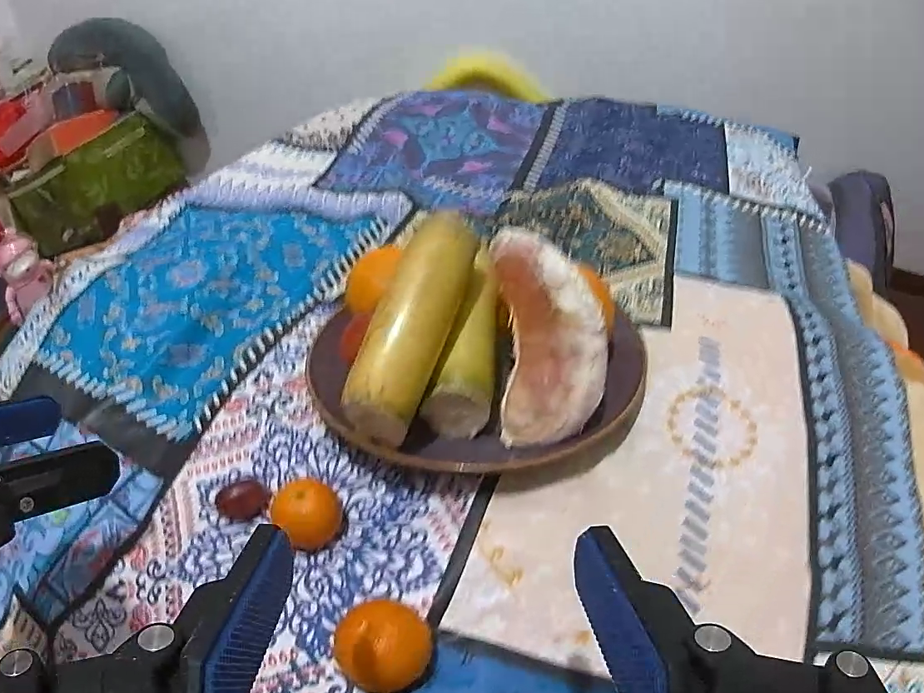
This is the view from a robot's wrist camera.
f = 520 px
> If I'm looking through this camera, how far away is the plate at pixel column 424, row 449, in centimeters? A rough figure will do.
Approximately 24 cm.
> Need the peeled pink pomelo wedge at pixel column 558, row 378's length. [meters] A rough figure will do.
Approximately 0.10 m.
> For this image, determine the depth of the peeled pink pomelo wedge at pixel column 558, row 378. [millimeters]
Approximately 229 mm.
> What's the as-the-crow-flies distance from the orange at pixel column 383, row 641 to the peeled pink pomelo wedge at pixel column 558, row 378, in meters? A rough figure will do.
Approximately 0.14 m.
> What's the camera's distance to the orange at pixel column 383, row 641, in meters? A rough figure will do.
Approximately 0.17 m.
